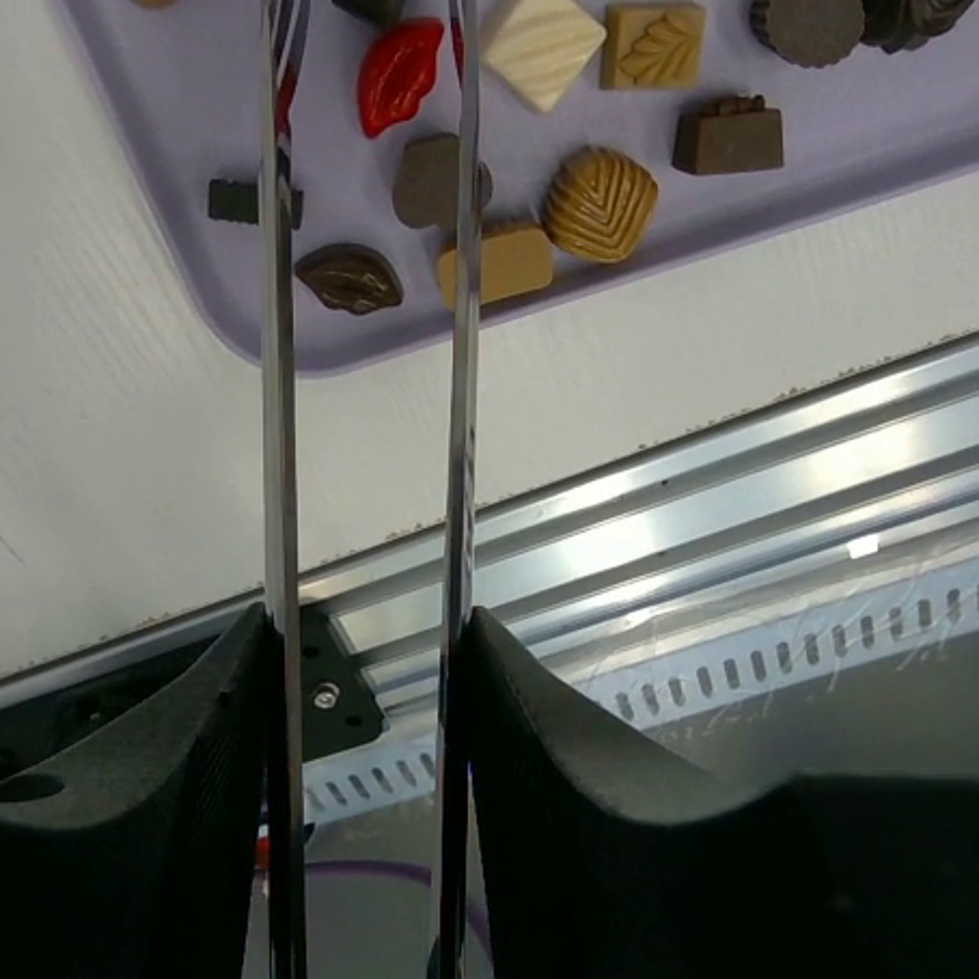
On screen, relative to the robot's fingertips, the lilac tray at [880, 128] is higher.
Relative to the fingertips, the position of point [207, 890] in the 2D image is lower.
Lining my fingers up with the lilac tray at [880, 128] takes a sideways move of 14.3 cm to the right.
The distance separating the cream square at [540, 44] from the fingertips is 15.5 cm.
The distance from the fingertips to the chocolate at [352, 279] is 12.9 cm.
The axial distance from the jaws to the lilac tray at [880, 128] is 15.1 cm.
